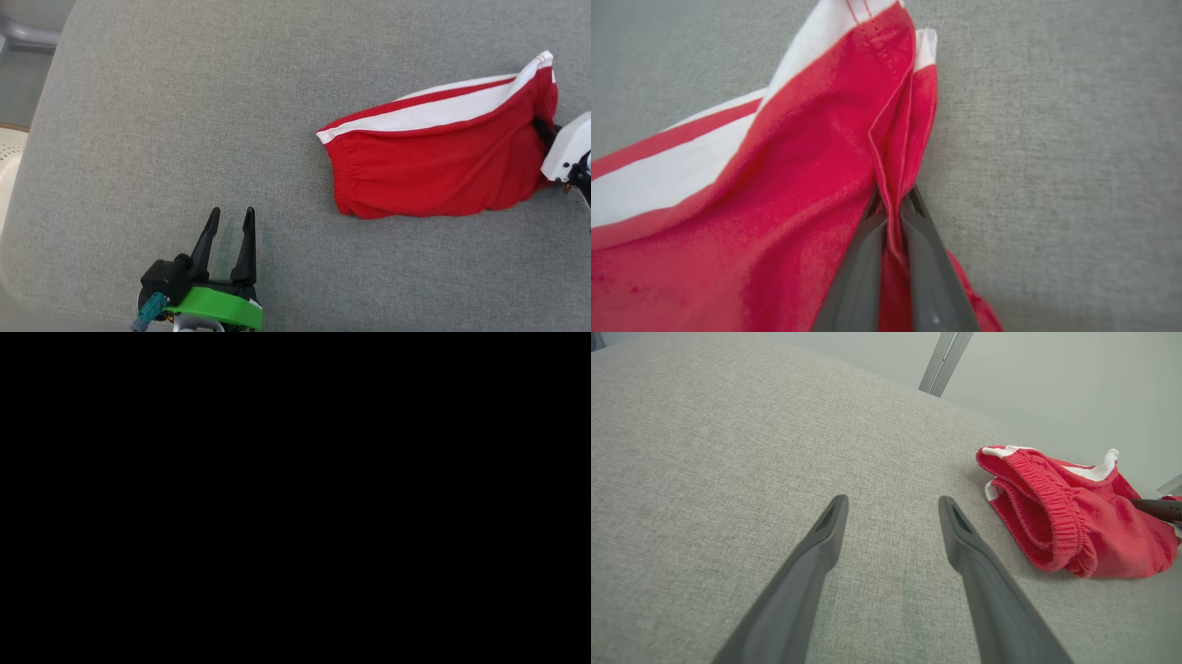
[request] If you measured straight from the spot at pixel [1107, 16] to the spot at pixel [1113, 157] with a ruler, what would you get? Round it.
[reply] 7 cm
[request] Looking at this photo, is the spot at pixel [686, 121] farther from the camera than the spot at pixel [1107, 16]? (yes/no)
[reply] Yes
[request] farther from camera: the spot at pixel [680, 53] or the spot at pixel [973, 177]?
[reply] The spot at pixel [680, 53]
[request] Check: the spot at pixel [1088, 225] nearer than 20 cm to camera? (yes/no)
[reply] Yes
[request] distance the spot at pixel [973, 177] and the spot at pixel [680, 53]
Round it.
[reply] 21 cm
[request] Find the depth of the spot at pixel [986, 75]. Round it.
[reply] 10 cm
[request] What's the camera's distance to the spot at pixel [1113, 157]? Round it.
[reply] 8 cm
